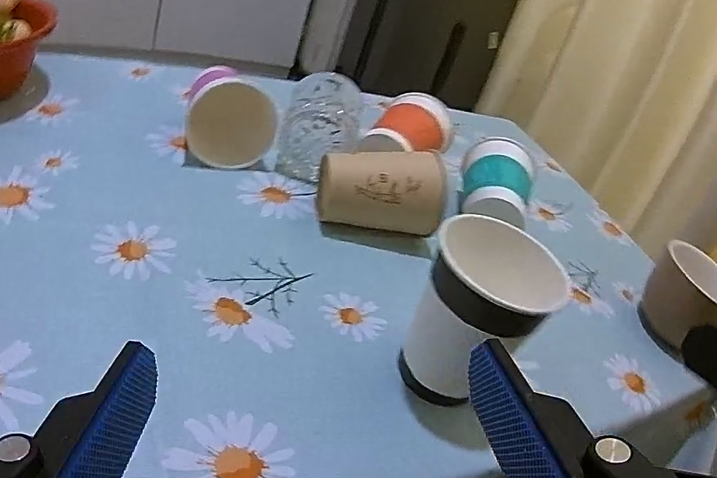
**If a card slides sideways across the lens and the teal-banded cup @ (497, 167) is still visible after the beige mug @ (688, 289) is hidden, which side did the card come from, right or left?**
right

**If you numbered the brown paper cup @ (370, 189) and the beige mug from right to left, which would get number 1: the beige mug or the brown paper cup @ (370, 189)?**
the beige mug

**If the teal-banded cup @ (497, 167) were nudged slightly to the left from the camera's view, would the teal-banded cup @ (497, 167) and the brown paper cup @ (370, 189) end up further apart or closer together?**
closer together

**After a quarter turn clockwise of the image, which of the brown paper cup @ (370, 189) or the beige mug lies closer to the right edge?**
the brown paper cup

